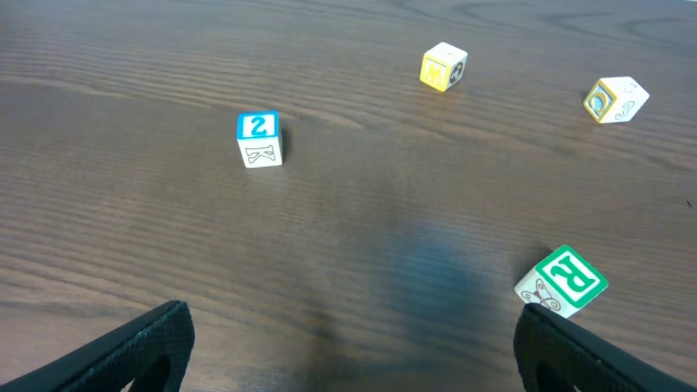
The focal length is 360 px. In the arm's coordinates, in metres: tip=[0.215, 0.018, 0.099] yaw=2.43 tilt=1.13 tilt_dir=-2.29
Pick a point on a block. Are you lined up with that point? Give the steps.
Block: pixel (562, 283)
Spot straight below the gripper: below the image
Offset right in the image ≈ 0.118 m
Offset up in the image ≈ 0.050 m
Image right, in the arm's axes = (cos(yaw), sin(yaw)) = (cos(2.43), sin(2.43)) = (-0.757, 0.653)
Image up, in the arm's axes = (-sin(yaw), cos(yaw)) = (-0.653, -0.757)
Move = offset right * image right + offset up * image up = 0.118 * (-0.757, 0.653) + 0.050 * (-0.653, -0.757) = (-0.122, 0.039) m
Goal = tip + move = (0.215, 0.018) + (-0.122, 0.039) = (0.093, 0.057) m
Distance to move = sqrt((-0.122)^2 + 0.039^2) = 0.128 m
Lined up (within 0.02 m)? 0.128 >= 0.02, so no
